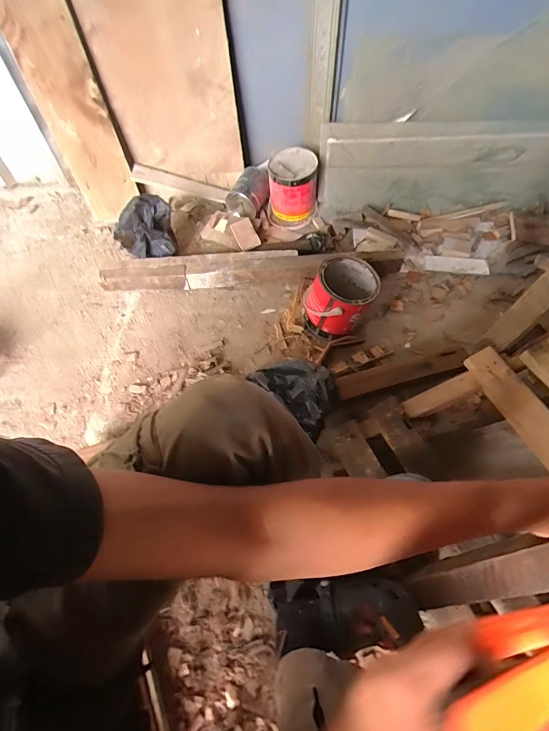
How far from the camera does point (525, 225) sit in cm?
108.5

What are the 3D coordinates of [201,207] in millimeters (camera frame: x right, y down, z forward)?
(-251, -541, 1268)

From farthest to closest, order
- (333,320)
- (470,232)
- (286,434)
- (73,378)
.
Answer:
(470,232), (73,378), (333,320), (286,434)

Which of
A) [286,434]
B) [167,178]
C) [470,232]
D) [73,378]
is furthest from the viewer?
[167,178]

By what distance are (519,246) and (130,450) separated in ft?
3.961

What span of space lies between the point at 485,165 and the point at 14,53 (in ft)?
4.464

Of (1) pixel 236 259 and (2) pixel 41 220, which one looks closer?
(1) pixel 236 259

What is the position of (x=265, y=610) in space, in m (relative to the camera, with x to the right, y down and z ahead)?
(-0.017, 0.456, 0.689)

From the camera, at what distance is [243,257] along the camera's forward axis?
1.058 metres

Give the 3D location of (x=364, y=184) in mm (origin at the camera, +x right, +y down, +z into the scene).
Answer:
(287, -578, 1180)

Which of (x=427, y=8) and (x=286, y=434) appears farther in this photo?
(x=427, y=8)

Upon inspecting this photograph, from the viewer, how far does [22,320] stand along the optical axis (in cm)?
112.4

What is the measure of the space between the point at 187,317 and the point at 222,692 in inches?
32.55

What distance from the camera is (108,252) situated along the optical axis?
1236 mm

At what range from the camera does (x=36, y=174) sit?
1413 millimetres

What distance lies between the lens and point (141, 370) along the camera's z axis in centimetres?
96.3

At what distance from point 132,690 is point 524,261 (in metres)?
1.306

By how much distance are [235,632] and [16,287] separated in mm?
1201

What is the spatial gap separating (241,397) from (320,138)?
110.9 cm

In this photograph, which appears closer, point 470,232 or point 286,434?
point 286,434

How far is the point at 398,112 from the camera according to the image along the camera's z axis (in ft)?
3.615

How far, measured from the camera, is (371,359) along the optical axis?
3.051 feet

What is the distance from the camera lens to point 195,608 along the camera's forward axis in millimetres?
690
